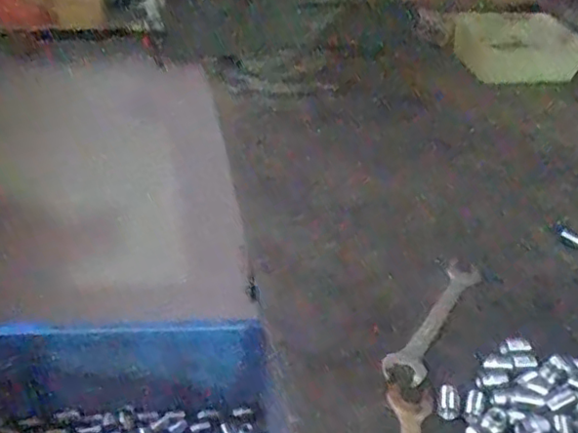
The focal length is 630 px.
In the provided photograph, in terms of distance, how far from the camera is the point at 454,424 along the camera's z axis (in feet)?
1.669

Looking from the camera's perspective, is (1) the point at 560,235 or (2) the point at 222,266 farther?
(2) the point at 222,266

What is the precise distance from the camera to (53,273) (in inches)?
48.83

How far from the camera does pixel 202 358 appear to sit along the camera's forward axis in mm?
735

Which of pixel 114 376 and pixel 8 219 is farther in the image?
pixel 8 219

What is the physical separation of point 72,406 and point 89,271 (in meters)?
0.527

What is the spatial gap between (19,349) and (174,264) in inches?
21.78

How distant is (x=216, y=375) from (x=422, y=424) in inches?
12.06

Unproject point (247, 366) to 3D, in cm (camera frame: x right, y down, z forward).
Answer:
(-5.0, 17.9, 75.0)

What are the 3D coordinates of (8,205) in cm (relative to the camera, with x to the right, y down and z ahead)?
(-46.2, -1.8, 103.5)

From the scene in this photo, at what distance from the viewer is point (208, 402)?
29.70 inches

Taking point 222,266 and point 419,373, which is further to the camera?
point 222,266

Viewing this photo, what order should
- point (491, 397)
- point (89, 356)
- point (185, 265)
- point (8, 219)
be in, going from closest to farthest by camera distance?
point (491, 397) → point (89, 356) → point (8, 219) → point (185, 265)

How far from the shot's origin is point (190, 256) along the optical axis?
1221 mm

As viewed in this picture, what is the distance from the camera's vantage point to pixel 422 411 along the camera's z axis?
0.521 metres

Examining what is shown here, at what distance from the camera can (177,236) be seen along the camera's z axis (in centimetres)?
118.8

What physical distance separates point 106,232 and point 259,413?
534 mm

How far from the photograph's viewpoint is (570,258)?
0.705 metres

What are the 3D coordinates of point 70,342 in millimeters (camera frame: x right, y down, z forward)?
(-239, 139, 689)

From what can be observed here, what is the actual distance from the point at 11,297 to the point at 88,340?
0.653 metres

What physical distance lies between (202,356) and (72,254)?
548 mm

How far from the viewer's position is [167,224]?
1.149 metres

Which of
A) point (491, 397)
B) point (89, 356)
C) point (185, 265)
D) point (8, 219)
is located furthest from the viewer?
point (185, 265)
